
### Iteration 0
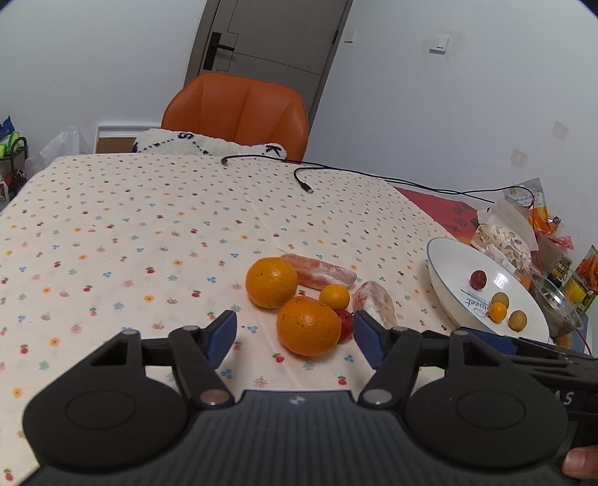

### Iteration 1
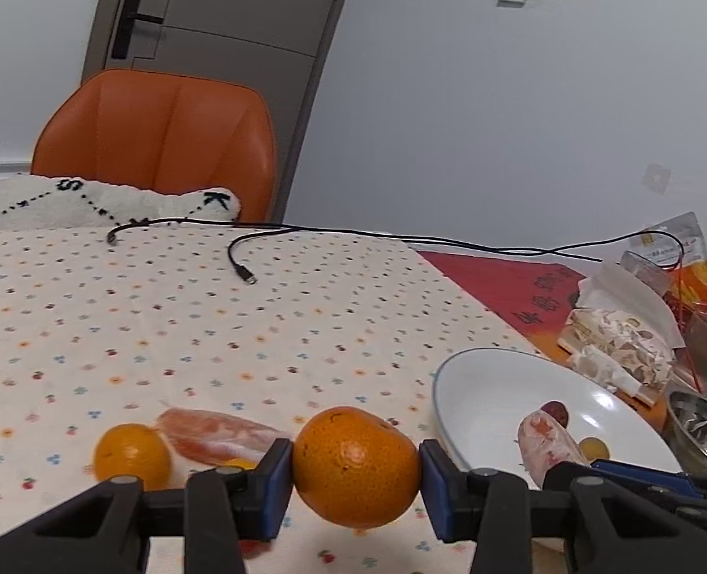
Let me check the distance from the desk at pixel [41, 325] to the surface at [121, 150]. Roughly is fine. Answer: About 65 centimeters apart.
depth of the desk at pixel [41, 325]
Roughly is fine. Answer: Around 29 centimeters.
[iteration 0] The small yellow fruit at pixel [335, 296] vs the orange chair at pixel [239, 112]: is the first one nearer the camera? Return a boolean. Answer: True
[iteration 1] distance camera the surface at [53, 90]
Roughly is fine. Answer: Roughly 125 centimeters.
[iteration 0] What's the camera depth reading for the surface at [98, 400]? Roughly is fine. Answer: It's about 5 centimeters away.
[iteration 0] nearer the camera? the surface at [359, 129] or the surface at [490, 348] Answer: The surface at [490, 348], it seems.
